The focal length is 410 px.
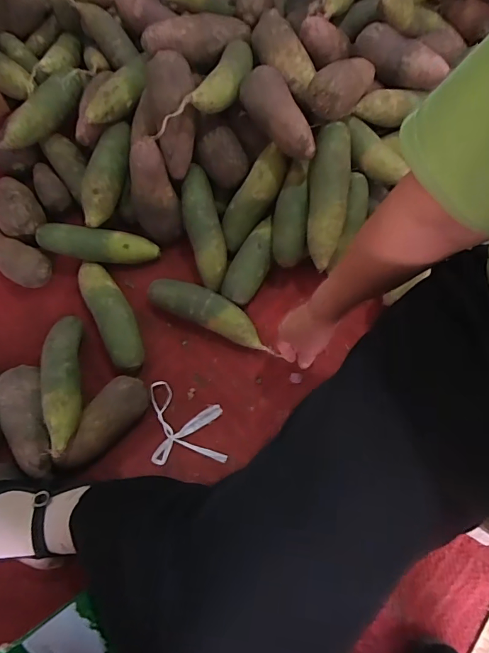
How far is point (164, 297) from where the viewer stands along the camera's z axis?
65.8 centimetres

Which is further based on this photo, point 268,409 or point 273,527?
point 268,409

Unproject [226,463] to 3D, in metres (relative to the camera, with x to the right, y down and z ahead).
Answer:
(-0.027, 0.204, 0.612)

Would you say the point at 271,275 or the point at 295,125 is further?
the point at 271,275

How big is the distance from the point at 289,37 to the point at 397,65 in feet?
0.607

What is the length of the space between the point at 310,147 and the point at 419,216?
13.08 inches

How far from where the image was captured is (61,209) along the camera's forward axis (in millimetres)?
738

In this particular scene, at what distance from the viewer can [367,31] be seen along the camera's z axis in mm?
672

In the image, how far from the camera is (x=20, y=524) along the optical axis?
51.1 cm

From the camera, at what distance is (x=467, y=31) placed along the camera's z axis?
816 mm

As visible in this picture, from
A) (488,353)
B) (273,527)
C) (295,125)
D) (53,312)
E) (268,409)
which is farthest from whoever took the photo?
(53,312)

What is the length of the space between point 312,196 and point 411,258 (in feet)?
0.991

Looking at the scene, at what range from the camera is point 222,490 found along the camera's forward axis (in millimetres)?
256

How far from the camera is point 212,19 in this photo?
27.46 inches

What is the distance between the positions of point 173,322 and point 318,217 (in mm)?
295

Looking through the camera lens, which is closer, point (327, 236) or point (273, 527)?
point (273, 527)

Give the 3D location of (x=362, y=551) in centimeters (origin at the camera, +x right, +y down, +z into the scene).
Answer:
(6.8, 12.9, 23.5)

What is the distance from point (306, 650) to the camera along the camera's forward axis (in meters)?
0.212

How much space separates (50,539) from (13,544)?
0.053 m

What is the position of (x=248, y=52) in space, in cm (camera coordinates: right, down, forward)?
(0.7, -46.3, 69.2)

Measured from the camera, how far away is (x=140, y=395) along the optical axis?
608 mm

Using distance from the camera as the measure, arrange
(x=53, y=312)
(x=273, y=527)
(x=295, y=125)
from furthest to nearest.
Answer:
(x=53, y=312), (x=295, y=125), (x=273, y=527)

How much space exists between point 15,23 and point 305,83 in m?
0.677
